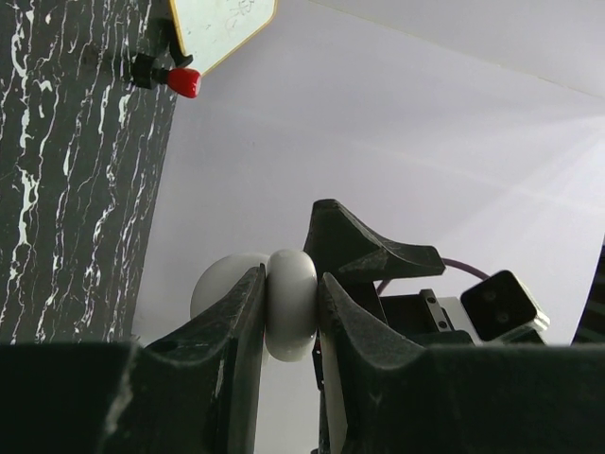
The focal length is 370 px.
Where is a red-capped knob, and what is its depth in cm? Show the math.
Position in the image: (183, 80)
Opposite edges: (168, 79), (199, 84)
Span in pixels = √((199 − 168)² + (84 − 79)²) = 31 px
Actual span ≈ 4.0 cm
Distance from the camera = focal length × actual span / span in pixels = 370 × 4.0 / 31 = 47.7 cm
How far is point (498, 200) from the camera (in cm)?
78.2
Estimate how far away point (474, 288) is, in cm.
27.0
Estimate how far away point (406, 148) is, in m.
0.758
